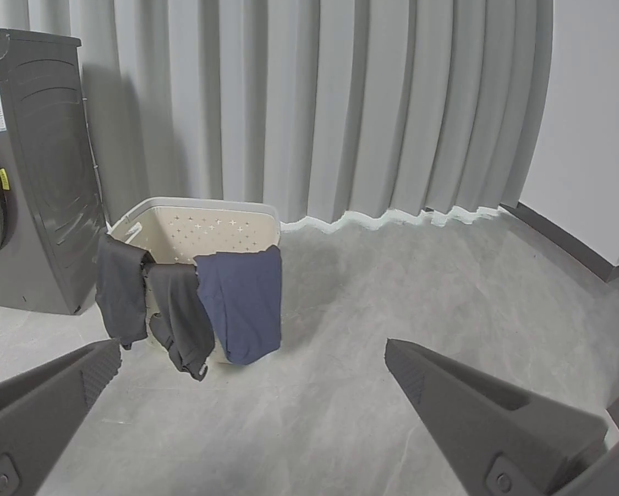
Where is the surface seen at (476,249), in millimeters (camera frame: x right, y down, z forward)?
(785, 26, 1305)

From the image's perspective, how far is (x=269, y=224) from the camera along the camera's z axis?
73.7 cm

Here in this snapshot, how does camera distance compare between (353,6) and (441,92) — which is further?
(441,92)

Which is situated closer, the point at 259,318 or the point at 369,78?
the point at 259,318

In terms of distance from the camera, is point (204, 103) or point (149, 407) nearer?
point (149, 407)

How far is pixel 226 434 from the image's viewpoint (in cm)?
56.4

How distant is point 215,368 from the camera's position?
0.698 meters

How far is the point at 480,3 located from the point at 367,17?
572 mm

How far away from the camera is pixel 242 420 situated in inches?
23.54

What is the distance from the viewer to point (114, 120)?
2.940ft

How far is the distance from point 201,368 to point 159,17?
1.159 meters

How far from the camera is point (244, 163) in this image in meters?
1.104

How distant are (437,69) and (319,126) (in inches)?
23.26

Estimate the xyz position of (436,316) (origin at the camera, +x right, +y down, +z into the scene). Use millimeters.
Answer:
(416, 229, 936)

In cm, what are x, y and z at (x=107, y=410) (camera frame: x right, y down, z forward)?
(-44.2, 40.5, 53.0)

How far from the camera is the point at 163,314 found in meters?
0.534

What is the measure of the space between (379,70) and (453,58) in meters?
0.379

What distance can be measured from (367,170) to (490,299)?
29.38 inches

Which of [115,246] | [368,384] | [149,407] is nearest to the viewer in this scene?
[115,246]

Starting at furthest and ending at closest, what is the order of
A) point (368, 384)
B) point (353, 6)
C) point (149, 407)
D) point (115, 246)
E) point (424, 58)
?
point (424, 58) → point (353, 6) → point (368, 384) → point (149, 407) → point (115, 246)

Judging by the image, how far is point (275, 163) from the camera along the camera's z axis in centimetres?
118.7

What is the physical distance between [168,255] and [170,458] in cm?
54.1

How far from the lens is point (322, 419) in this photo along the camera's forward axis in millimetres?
628
